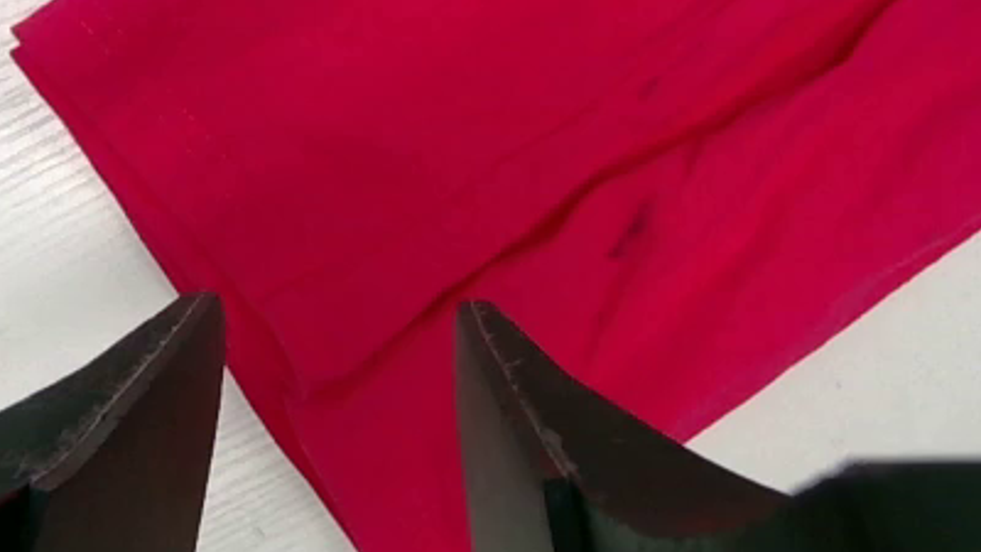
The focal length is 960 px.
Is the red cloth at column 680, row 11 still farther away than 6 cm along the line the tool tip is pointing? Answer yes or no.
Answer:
yes
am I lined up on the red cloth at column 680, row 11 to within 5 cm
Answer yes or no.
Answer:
no
